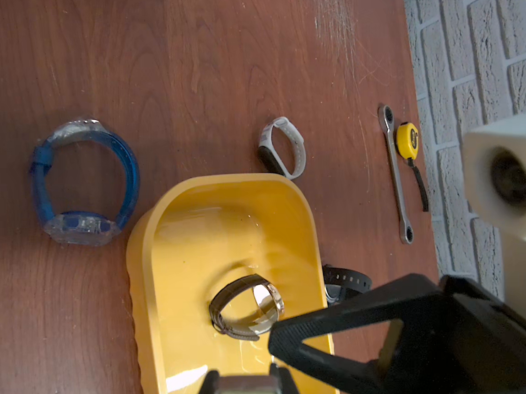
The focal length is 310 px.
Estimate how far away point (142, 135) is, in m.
0.252
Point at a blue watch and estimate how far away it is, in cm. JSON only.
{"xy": [77, 226], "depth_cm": 18.5}
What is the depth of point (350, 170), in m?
0.454
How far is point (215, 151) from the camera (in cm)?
29.8
